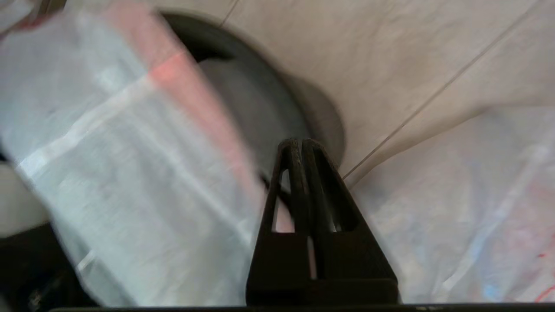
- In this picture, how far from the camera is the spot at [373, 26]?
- around 34.7 centimeters
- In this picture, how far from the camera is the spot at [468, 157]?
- around 28.5 centimeters
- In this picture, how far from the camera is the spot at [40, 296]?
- around 34.3 centimeters
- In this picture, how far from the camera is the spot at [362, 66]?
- around 35.9 centimeters
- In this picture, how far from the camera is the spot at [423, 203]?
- around 28.7 centimeters
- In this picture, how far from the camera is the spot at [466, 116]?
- around 32.3 centimeters
